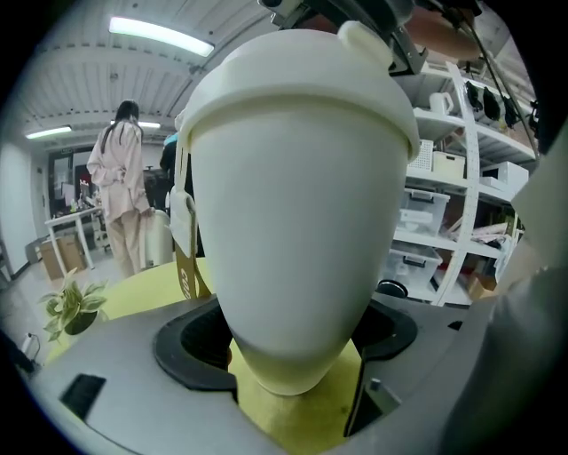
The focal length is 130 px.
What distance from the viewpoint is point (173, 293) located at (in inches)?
6.27

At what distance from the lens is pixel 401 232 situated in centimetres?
82.8

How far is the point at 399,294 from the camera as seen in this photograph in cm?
99.9
